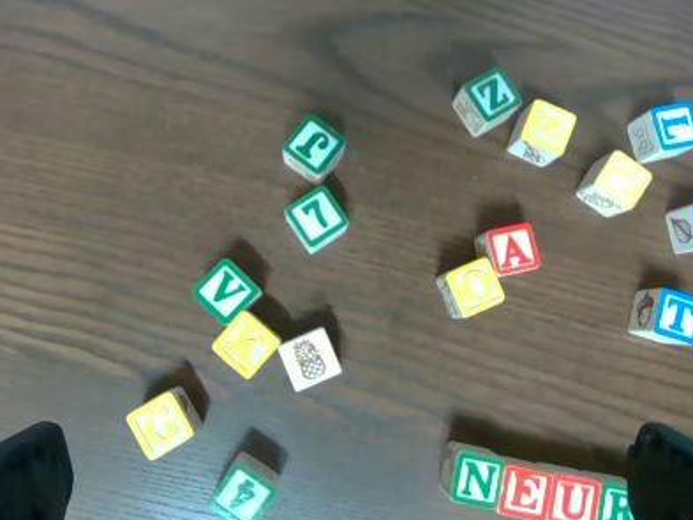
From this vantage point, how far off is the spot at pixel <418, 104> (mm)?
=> 400 mm
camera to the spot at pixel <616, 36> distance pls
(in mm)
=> 417 mm
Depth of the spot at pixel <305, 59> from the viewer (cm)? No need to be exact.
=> 40 cm
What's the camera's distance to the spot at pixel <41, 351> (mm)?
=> 364 mm
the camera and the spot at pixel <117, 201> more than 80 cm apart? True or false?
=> false
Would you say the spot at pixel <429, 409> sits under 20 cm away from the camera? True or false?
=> false
